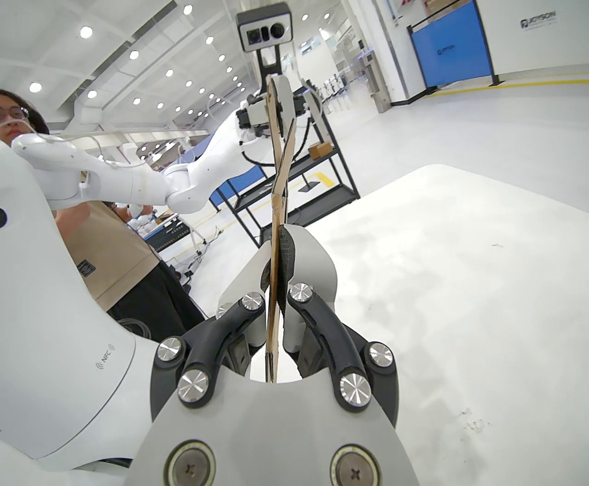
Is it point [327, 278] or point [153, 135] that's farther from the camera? point [153, 135]
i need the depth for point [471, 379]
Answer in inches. 8.8
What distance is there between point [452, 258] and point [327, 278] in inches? 14.5
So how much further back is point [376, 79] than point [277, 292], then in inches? 155.9
